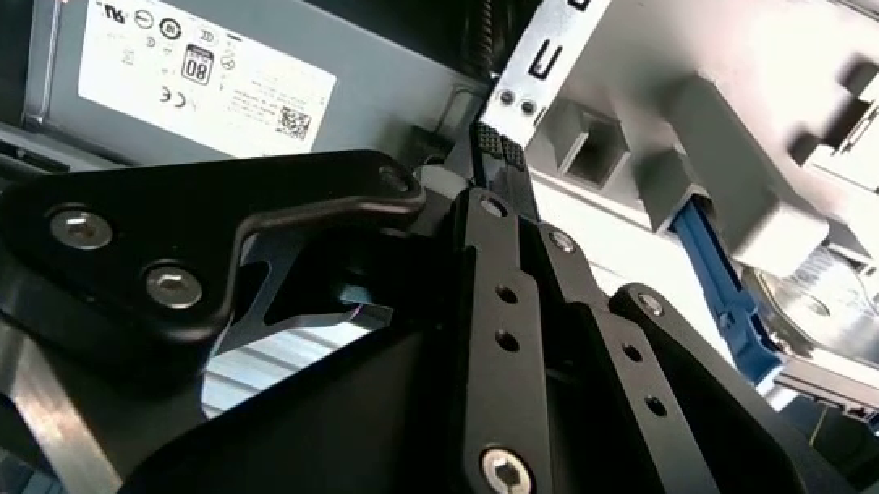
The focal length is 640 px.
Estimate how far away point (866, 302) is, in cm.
32.8
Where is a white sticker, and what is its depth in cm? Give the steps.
Position in the image: (162, 65)
Opposite edges: (85, 34), (319, 127)
Span in pixels = √((319 - 85)² + (127 - 34)²) = 252 px
True span ≈ 7.8 cm
Depth = focal length · true span / span in pixels = 640 · 7.8 / 252 = 19.8 cm
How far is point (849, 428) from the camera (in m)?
1.807
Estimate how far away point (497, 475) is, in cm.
6.4
